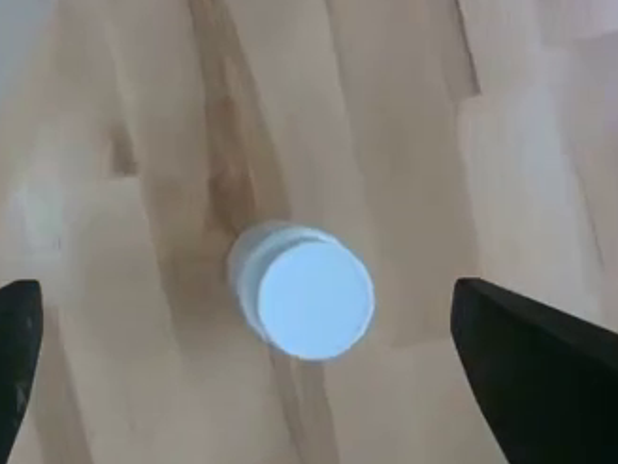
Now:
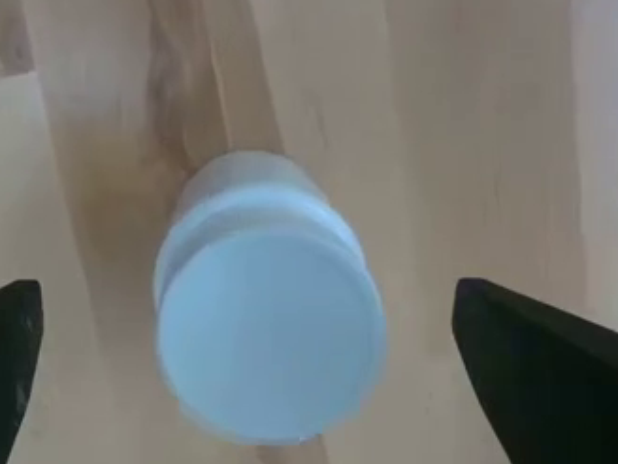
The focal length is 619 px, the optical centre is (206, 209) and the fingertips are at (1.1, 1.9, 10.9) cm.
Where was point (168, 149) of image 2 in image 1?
[222, 222]
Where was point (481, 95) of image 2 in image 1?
[409, 182]
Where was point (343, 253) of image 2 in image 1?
[353, 258]
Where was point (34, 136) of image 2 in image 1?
[135, 216]
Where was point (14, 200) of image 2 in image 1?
[120, 259]
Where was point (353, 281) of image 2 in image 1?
[360, 279]
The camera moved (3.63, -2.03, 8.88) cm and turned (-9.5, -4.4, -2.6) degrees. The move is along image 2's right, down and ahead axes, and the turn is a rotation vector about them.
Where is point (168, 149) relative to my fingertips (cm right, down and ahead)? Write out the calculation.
Same point in image 1: (222, 222)
Lens distortion: small
Corrected for the turn = (222, 222) rotated by (9.5, 4.4, 2.6) degrees = (272, 120)
Disparity in x = 272 - 168 = 104 px
Pixels from centre = 272 - 206 = 66 px
Depth = (focal length * move right - pixels from centre * move ahead) / disparity = (619 * 3.63 - 66 * 8.88) / 104 = (2246.97 - 586.08) / 104 = 1660.89 / 104 = 16.0 cm
Right of the camera = (x - centre x) * depth / focal length = (168 - 206) * 16.0 / 619 = -1.0 cm
Down from the camera = (y - centre y) * depth / focal length = (149 - 209) * 16.0 / 619 = -1.6 cm
From the fingertips = (right, down, depth) - fingertips = (-1.0, -1.6, 16.0) - (1.1, 1.9, 10.9) = (-2.1, -3.5, 5.1) cm
Between the fingers? no
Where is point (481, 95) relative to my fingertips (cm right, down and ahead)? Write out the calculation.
Same point in image 1: (409, 182)
Lens distortion: small, but the point shifts too little to triangulate reliably
Estimated depth ~ 15.4 cm
Right of the camera = (x - centre x) * depth / focal length = (481 - 206) * 15.4 / 619 = 6.8 cm
Down from the camera = (y - centre y) * depth / focal length = (95 - 209) * 15.4 / 619 = -2.8 cm
From the fingertips = (right, down, depth) - fingertips = (6.8, -2.8, 15.4) - (1.1, 1.9, 10.9) = (5.7, -4.7, 4.5) cm
Between the fingers? no
